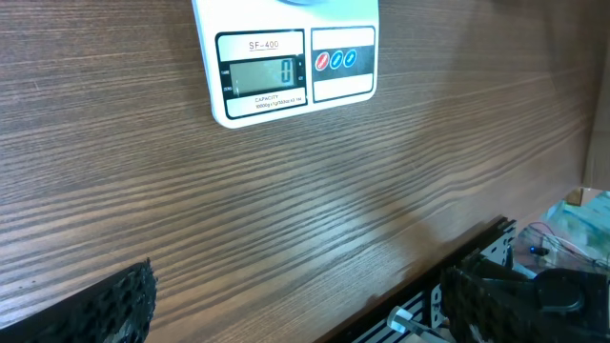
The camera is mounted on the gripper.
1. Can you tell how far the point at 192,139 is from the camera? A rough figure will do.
21 cm
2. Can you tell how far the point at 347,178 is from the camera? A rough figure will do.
30 cm
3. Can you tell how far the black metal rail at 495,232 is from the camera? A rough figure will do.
49 cm
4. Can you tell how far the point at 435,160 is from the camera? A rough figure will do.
38 cm
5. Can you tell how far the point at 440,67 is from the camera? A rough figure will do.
35 cm
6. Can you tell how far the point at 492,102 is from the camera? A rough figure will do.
43 cm
